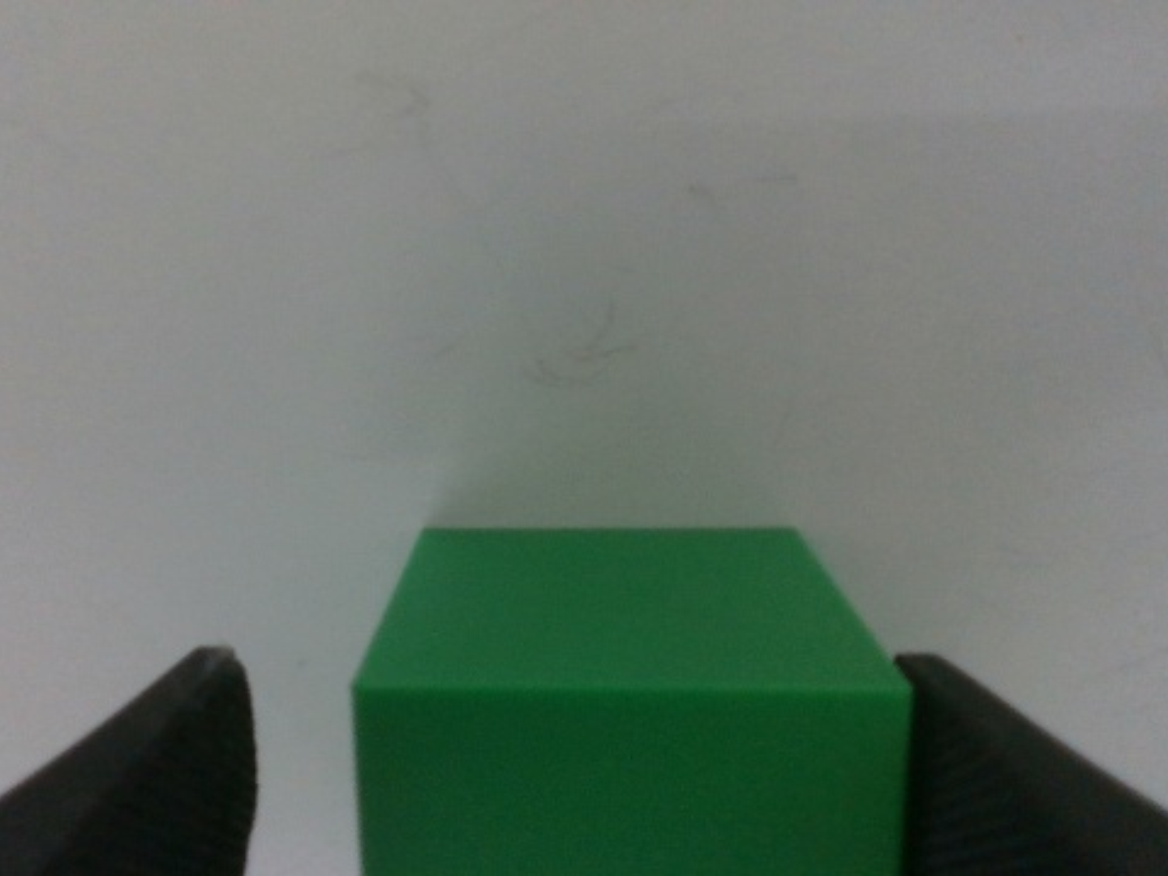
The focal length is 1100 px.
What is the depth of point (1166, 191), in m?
0.146
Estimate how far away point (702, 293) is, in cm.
15.0
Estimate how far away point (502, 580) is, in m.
0.133
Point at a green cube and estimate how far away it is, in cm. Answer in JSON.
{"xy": [631, 692], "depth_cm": 10.1}
